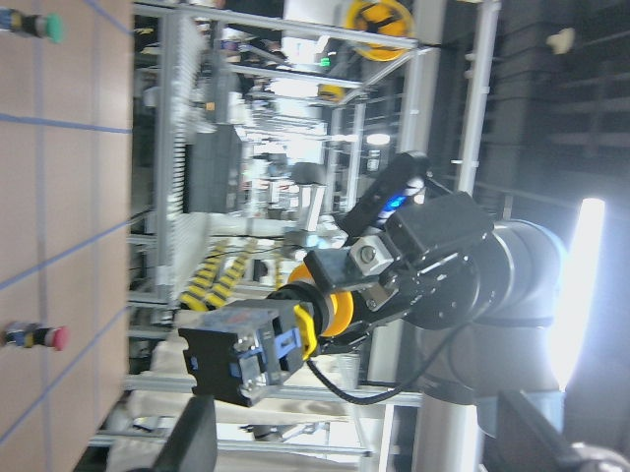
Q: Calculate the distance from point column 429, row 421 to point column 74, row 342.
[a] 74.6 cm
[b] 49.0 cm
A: [a] 74.6 cm
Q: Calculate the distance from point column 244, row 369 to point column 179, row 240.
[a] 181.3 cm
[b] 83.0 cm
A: [a] 181.3 cm
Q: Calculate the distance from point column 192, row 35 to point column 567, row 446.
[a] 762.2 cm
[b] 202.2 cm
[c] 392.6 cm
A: [b] 202.2 cm
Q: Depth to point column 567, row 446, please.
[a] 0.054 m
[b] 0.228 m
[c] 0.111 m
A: [c] 0.111 m
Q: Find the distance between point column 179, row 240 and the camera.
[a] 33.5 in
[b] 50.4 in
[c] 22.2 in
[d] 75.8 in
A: [d] 75.8 in
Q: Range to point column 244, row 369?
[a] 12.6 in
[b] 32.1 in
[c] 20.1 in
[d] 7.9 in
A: [d] 7.9 in
